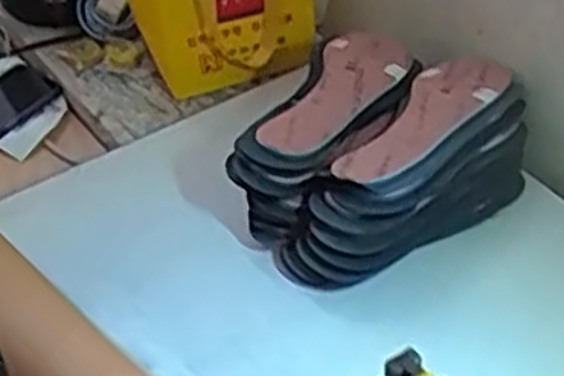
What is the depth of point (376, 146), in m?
0.772
